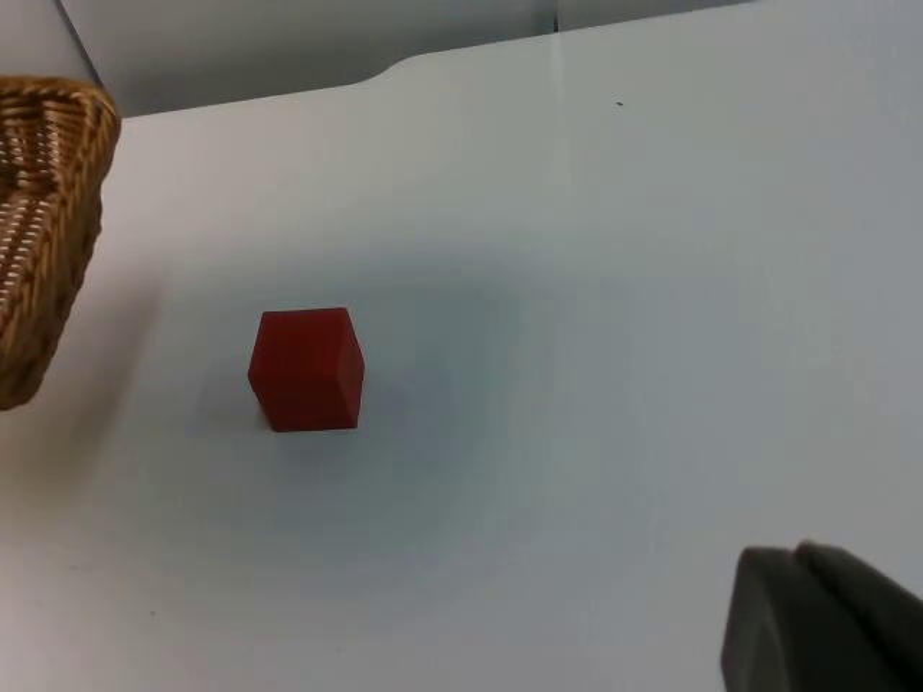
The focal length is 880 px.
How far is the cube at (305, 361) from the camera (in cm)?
50.3
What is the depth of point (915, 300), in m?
0.510
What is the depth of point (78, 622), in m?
0.446
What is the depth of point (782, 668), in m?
0.096
